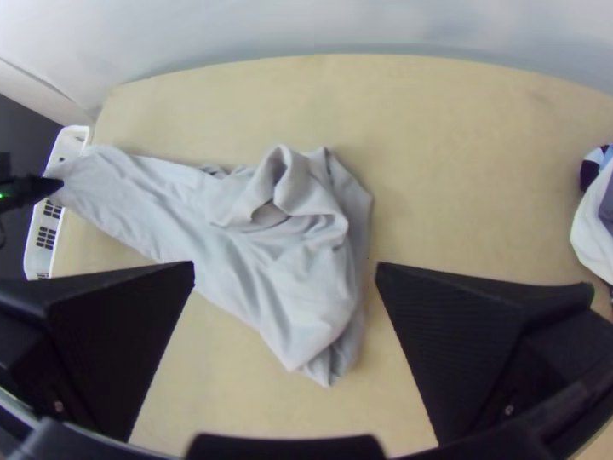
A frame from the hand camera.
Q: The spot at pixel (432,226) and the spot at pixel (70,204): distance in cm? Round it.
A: 59
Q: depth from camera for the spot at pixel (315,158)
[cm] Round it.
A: 30
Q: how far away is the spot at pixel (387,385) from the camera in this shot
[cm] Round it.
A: 26
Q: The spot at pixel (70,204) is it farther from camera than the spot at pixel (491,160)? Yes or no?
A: yes
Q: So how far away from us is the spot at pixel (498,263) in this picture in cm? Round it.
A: 24
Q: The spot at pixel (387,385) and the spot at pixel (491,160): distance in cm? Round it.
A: 25
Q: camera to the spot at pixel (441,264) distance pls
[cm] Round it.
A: 26
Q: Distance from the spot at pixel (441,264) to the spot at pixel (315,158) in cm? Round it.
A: 17
